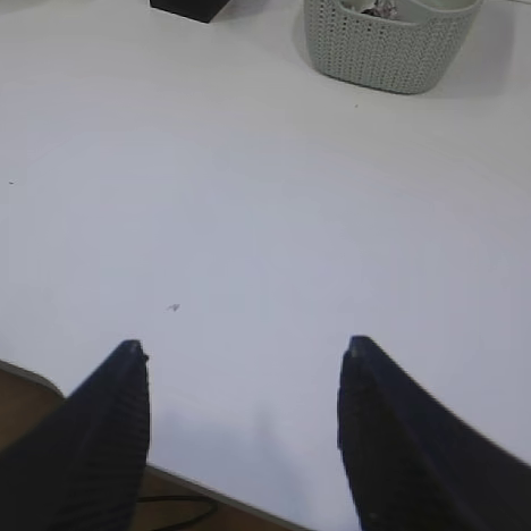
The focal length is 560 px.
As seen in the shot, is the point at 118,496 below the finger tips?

yes

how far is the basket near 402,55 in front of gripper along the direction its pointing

39.7 centimeters

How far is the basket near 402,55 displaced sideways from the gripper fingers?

right by 14.5 centimeters

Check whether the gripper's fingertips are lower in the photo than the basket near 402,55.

yes

